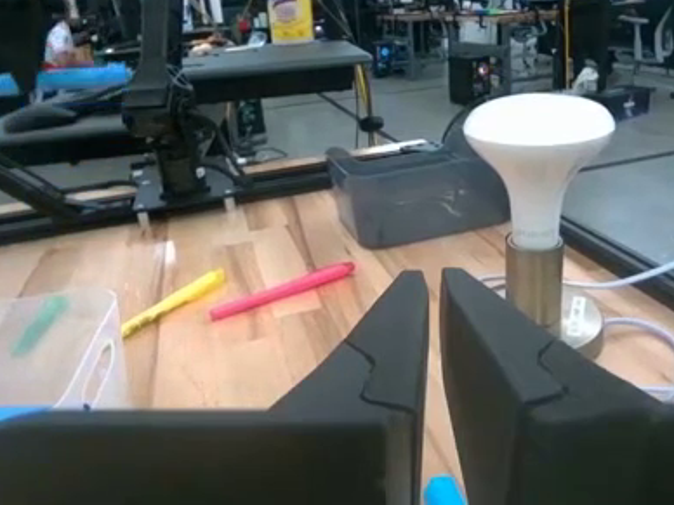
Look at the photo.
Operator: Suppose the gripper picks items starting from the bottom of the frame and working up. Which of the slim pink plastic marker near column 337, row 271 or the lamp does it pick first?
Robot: the slim pink plastic marker
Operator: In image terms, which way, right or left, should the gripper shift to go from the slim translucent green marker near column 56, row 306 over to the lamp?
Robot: right
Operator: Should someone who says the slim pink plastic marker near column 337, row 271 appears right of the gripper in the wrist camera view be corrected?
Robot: yes
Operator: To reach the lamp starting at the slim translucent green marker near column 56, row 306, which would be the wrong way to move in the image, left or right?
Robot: left
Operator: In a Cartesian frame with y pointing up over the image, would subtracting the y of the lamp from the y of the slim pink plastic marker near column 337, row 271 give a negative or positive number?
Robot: negative
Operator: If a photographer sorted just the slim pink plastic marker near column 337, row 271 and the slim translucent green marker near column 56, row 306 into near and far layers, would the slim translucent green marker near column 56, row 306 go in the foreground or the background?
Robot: the foreground
